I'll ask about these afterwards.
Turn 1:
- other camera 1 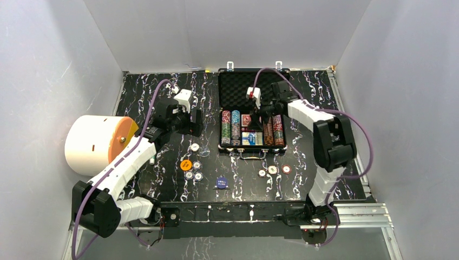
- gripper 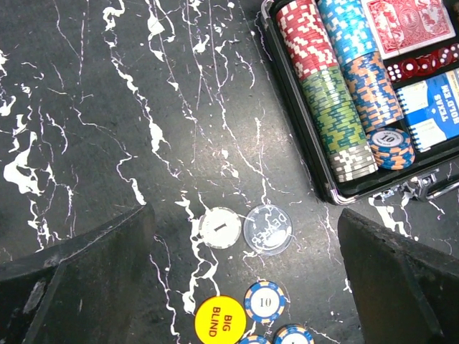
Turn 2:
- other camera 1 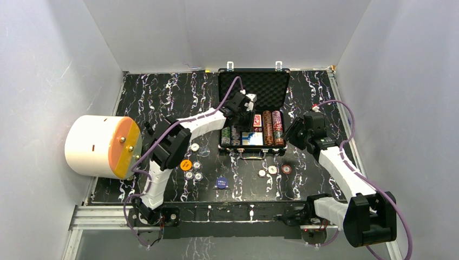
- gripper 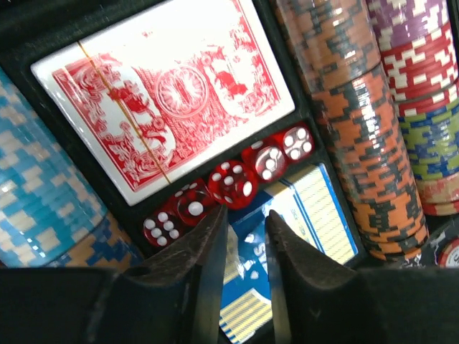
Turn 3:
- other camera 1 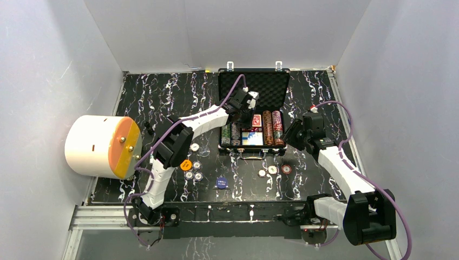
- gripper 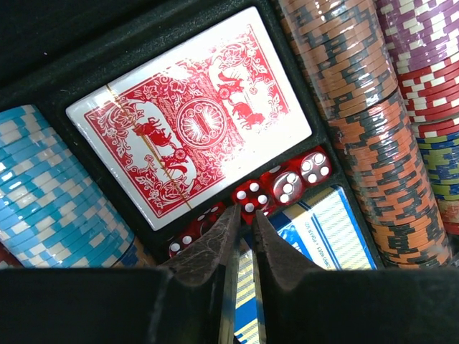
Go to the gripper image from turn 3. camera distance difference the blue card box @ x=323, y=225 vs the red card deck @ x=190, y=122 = 1.0 inches
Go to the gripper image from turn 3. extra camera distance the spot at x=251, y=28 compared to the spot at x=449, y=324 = 4.2 inches
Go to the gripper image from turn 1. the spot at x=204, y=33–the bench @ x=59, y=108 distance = 6.2 inches
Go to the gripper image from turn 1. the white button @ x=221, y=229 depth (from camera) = 11.7 inches
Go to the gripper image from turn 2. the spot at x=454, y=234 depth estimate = 9.8 inches
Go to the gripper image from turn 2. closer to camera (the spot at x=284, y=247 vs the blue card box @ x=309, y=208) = the spot at x=284, y=247
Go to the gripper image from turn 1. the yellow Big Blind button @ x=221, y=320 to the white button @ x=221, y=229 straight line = 3.5 inches
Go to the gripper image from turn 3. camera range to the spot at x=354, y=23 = 4.8 inches
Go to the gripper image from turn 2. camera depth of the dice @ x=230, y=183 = 5.8 inches
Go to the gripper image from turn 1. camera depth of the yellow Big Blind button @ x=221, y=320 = 11.6 inches
